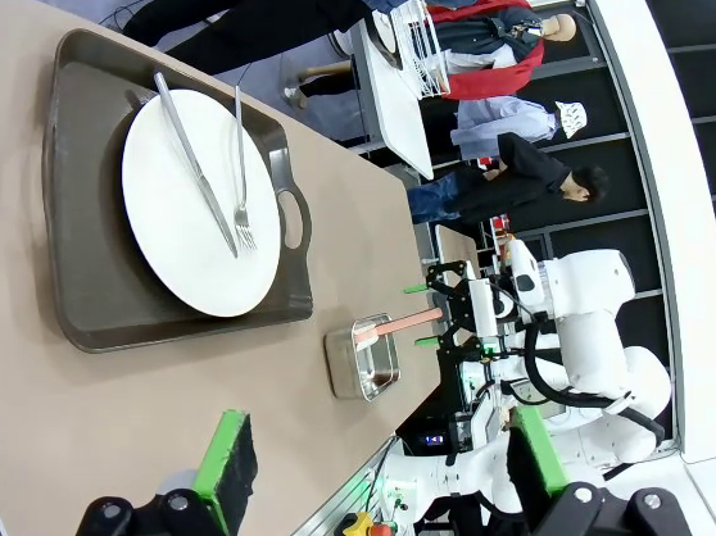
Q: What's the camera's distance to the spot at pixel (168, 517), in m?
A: Looks like 0.10 meters.
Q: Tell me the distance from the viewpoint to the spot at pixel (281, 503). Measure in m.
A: That's 0.52 meters.
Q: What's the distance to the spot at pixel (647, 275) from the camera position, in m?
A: The spot at pixel (647, 275) sits about 3.36 meters away.
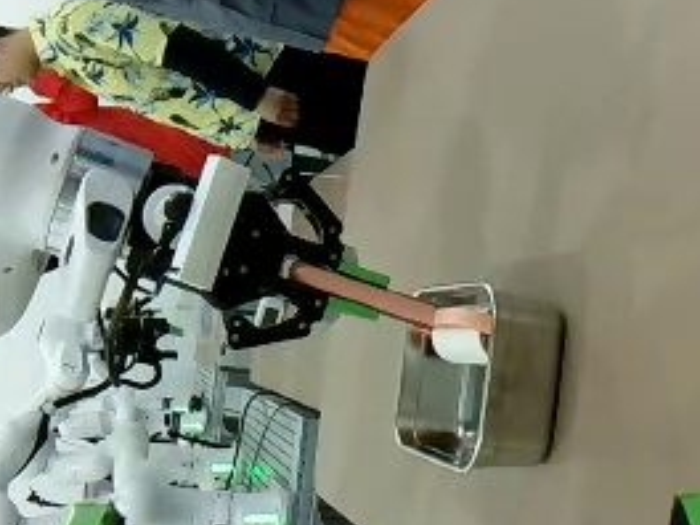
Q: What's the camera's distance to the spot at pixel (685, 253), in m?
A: Looks like 0.50 meters.
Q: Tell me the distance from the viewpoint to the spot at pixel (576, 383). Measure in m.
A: That's 0.59 meters.
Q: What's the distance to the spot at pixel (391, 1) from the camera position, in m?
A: The spot at pixel (391, 1) sits about 2.03 meters away.
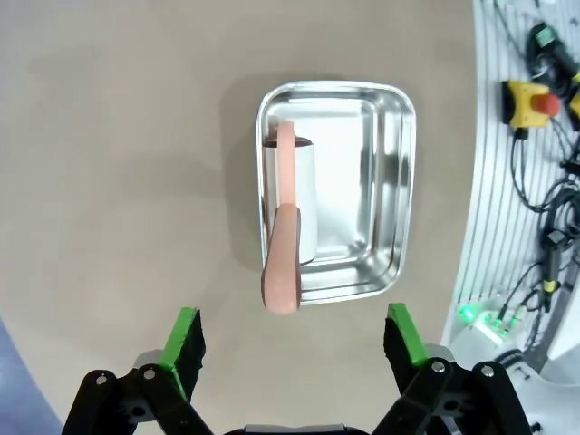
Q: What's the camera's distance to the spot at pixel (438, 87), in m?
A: Looks like 0.29 meters.
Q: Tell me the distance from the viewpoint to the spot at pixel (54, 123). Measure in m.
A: That's 0.24 meters.
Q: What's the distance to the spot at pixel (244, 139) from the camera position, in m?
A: The spot at pixel (244, 139) sits about 0.28 meters away.
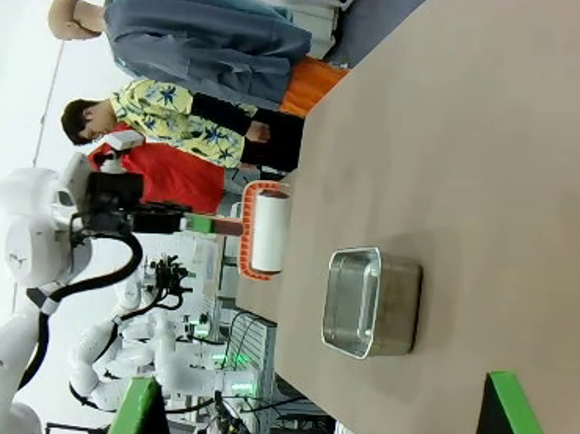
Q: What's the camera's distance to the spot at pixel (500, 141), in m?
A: Looks like 0.51 meters.
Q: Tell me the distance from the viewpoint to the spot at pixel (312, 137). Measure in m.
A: That's 1.21 meters.
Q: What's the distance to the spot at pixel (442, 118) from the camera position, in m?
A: The spot at pixel (442, 118) sits about 0.64 meters away.
